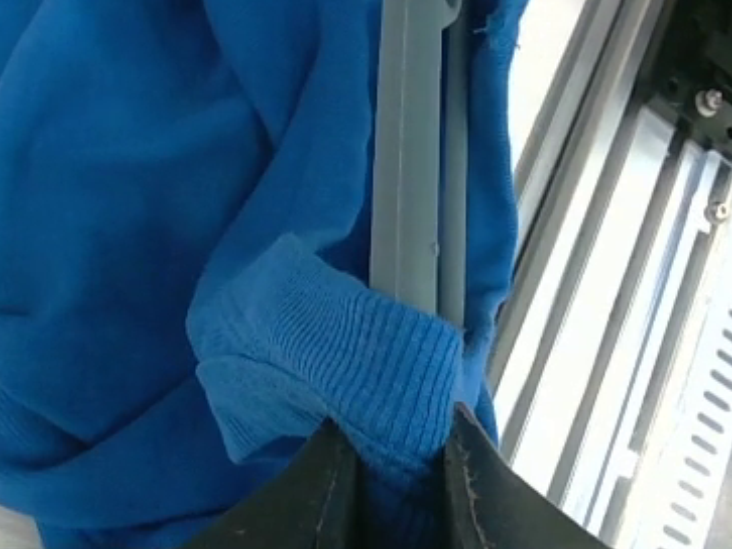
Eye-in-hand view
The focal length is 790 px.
Query: Pixel <363, 491> or pixel <561, 420>, which one's closer?
Result: pixel <363, 491>
Query: How far is pixel <476, 467> from me, looking through this camera, in centimetres? Just the number.
Result: 10.6
Query: What is the depth value of pixel <269, 453>, in centimetres? Just the number.
Result: 14.5
Query: Between pixel <668, 400> and pixel <476, 467>, how far is it, in centimetres? Just the number.
Result: 27.7
Query: Is pixel <484, 511> set back farther from the camera than pixel <668, 400>? (yes/no)
Result: no
Query: Range to pixel <642, 204>, in centimetres? Just the number.
Result: 36.8
